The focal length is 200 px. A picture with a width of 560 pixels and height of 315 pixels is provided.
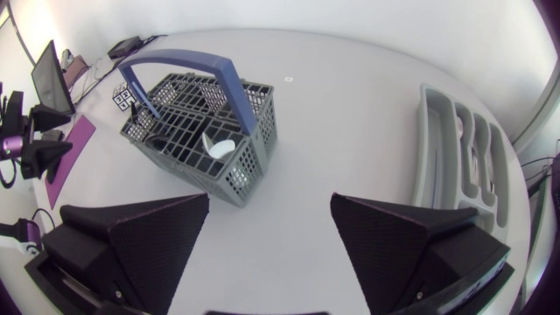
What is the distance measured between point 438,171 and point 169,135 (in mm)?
458

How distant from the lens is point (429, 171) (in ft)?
0.93

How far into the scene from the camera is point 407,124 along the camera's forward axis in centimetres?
34.1

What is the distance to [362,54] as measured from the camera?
1.580ft

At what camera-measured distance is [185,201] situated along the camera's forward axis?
77 millimetres

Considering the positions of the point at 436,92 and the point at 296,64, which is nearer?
the point at 436,92

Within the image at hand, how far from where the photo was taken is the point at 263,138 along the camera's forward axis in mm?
269

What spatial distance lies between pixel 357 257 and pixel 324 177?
0.24 meters

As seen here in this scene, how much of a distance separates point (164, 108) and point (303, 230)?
0.27m

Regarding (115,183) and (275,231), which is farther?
(115,183)

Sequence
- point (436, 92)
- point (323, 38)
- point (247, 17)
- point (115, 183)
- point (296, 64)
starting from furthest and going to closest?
1. point (247, 17)
2. point (323, 38)
3. point (296, 64)
4. point (115, 183)
5. point (436, 92)

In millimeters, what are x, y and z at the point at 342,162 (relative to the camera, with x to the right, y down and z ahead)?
(118, 25, 317)

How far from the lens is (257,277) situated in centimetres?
23.5

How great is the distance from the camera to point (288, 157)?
1.098 ft

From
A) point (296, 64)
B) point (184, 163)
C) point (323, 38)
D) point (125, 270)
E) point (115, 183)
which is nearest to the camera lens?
point (125, 270)

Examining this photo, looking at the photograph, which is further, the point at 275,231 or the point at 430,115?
the point at 430,115

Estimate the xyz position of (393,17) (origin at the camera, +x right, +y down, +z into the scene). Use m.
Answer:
(0.358, -0.383, 0.413)

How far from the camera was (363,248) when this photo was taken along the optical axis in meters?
0.07

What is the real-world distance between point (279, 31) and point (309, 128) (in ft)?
1.42

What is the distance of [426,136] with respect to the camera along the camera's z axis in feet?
0.87

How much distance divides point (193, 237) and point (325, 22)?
659mm

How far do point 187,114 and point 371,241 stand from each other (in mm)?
256

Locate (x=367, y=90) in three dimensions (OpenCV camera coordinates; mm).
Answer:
(217, -129, 401)
